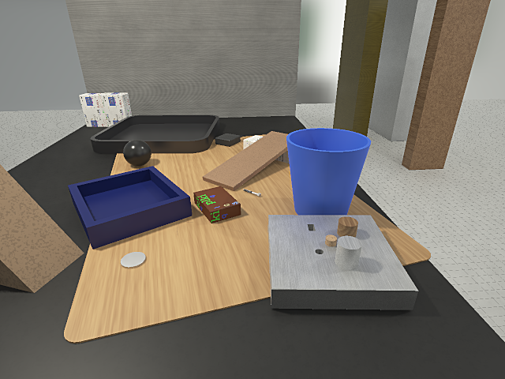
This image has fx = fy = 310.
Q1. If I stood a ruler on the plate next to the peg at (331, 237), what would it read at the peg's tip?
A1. 0.006 m

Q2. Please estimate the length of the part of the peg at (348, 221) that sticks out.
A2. 0.013 m

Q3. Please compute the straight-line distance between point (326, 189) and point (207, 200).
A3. 0.135 m

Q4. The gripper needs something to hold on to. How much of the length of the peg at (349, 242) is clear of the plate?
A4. 0.020 m

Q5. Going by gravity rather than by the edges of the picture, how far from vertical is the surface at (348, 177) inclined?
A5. 9°

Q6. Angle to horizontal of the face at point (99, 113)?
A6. 90°

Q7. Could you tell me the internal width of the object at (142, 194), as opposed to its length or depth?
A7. 0.090 m

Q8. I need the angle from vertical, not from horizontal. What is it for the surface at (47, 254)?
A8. 38°

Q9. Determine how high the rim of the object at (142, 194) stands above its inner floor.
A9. 0.016 m

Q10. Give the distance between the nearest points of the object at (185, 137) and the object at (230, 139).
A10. 0.008 m

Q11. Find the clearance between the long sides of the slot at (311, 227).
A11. 0.006 m

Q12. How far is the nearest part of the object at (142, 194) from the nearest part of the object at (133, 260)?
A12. 0.030 m

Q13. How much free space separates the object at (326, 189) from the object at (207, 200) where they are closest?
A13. 0.062 m

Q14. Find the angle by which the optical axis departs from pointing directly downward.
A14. 64°

